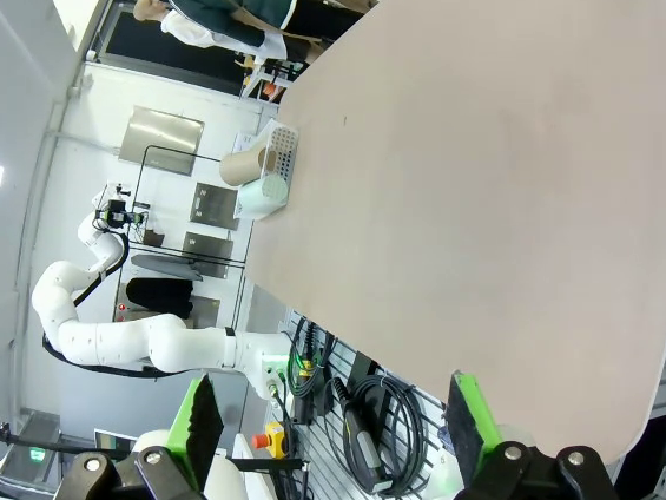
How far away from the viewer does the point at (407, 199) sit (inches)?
20.0 inches, roughly.

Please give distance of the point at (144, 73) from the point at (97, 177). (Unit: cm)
Somewhere around 117.7 centimeters.

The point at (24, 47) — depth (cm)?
I'd say 222.7 centimeters.

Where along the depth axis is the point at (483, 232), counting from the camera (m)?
Its depth is about 0.376 meters.

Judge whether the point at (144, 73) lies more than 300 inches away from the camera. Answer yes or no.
No

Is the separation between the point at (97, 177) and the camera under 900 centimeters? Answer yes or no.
Yes

